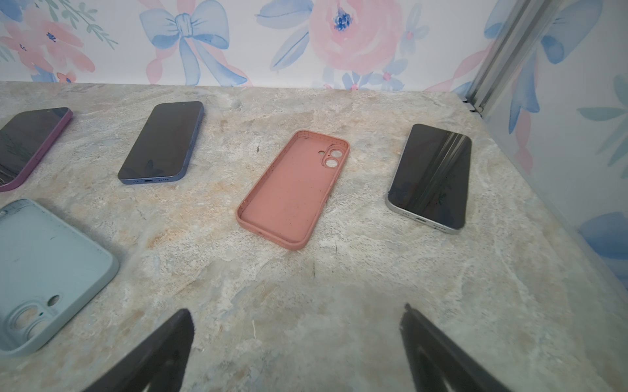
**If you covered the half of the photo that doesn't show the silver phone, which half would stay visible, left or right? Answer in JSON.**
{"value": "right"}

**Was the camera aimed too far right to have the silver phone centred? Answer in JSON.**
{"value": "no"}

